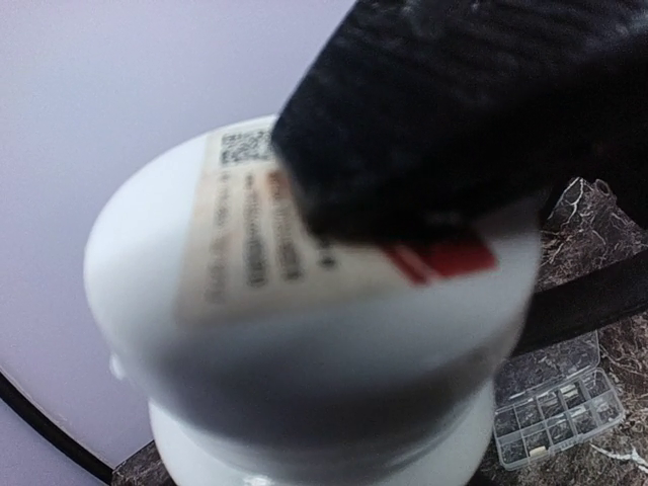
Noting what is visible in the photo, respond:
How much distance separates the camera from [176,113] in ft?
1.805

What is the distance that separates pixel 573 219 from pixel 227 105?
63.0 centimetres

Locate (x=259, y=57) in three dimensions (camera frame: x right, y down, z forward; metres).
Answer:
(-0.106, -0.357, 0.591)

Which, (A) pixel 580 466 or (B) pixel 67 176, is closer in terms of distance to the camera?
(A) pixel 580 466

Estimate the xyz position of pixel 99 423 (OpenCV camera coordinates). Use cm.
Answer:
(-44.5, 37.0, 55.4)

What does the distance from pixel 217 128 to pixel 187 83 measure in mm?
101

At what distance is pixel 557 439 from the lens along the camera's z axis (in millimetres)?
235

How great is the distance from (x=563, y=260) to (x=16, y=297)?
90.8 cm

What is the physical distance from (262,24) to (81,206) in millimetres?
478

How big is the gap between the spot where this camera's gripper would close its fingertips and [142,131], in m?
0.589

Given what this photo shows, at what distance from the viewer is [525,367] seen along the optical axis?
1.068 ft

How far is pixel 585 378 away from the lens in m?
0.264

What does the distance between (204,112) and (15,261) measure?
446 millimetres

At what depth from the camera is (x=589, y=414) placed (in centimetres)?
23.2

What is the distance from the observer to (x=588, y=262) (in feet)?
1.225

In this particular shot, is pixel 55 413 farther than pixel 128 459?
No

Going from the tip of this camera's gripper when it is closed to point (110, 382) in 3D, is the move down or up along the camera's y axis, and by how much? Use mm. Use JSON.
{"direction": "down", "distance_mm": 214}

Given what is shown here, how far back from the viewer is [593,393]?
24.5 cm

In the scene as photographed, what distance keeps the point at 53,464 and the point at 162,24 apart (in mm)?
866

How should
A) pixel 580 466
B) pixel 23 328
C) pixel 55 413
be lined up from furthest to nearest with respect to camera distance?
pixel 55 413, pixel 23 328, pixel 580 466

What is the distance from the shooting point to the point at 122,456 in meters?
0.576

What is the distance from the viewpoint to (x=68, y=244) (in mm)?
504

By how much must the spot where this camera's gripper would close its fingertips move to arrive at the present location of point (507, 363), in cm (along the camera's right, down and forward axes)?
(22.1, 8.5, 25.2)

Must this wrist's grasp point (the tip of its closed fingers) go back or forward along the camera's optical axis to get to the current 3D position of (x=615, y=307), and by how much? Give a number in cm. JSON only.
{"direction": "back", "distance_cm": 4.4}

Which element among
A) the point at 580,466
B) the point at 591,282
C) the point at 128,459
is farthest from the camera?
the point at 128,459

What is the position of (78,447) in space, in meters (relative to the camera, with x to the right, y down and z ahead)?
(-0.499, 0.427, 0.525)

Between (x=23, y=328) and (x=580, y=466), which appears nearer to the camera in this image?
(x=580, y=466)
